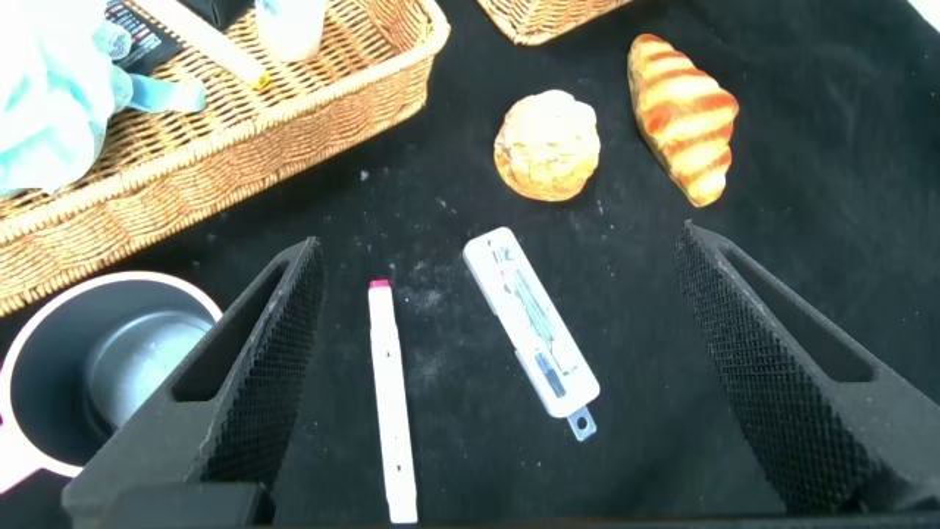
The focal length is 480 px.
Cropping away the half of the image with the cup, which half would be kept, left or right?
right
To get the cup more centred, should the arm rotate the camera a bit right?
no
